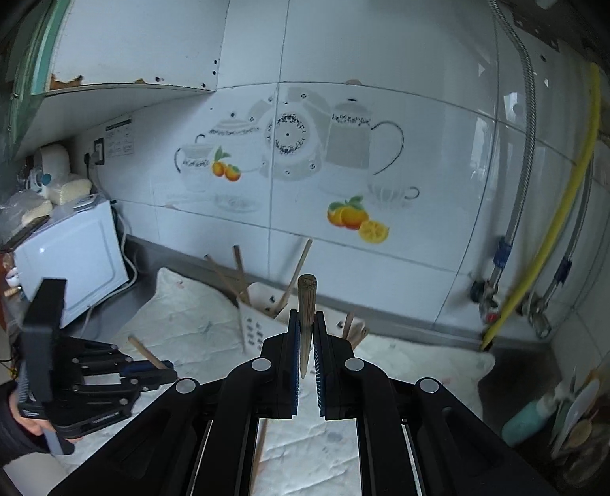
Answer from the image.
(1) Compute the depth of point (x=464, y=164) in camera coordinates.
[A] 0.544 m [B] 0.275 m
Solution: [B] 0.275 m
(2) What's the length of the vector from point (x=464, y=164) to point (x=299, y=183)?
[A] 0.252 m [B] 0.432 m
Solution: [A] 0.252 m
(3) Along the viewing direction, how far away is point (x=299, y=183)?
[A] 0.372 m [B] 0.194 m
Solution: [A] 0.372 m
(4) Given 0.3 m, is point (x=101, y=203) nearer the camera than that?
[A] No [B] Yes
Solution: [A] No
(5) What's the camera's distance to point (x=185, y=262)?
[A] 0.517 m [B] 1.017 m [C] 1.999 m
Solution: [A] 0.517 m
